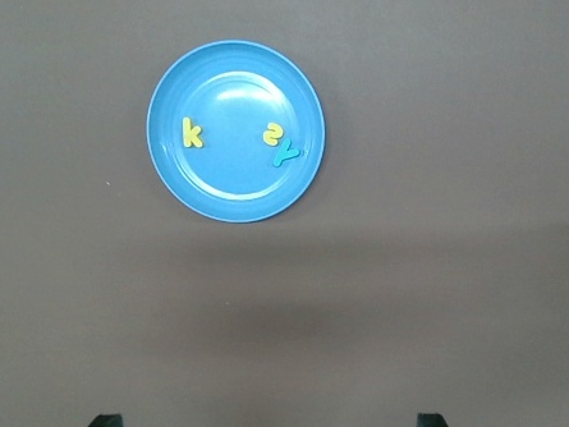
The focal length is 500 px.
The spot at pixel (361, 143) — depth? Reply in plain English. -> The spot at pixel (361, 143) sits about 57.1 cm away.
From the viewpoint of this shot, is the spot at pixel (30, 249) under 39 cm away? -> no
I want to know how far the spot at pixel (357, 152) is from the camera. Reply in plain English. -> Roughly 57.3 cm.
Tell me if the spot at pixel (334, 134) is nearer to the camera than 25 cm. -> no
